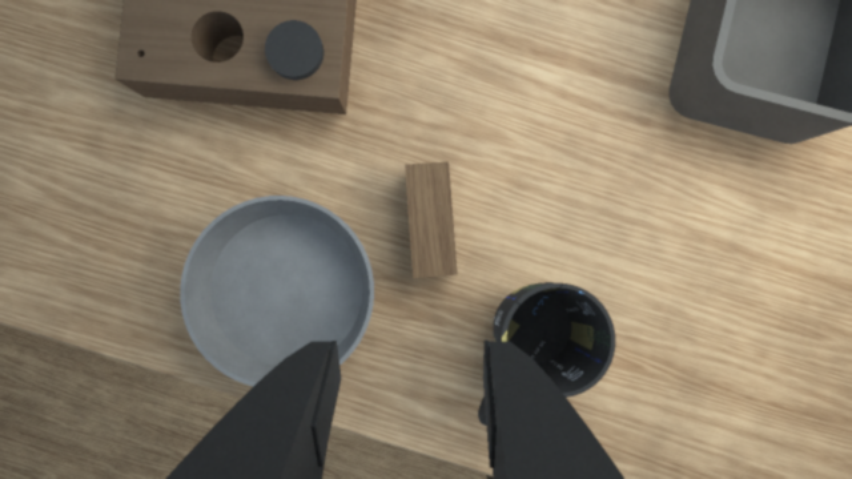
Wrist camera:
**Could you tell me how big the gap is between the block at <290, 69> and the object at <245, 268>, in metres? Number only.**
0.07

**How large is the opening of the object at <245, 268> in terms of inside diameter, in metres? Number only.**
0.13

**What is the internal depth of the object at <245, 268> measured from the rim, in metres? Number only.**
0.03

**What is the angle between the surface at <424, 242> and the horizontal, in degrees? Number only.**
0

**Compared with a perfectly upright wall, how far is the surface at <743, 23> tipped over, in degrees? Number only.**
90

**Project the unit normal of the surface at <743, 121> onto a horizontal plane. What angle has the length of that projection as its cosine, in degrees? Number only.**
0

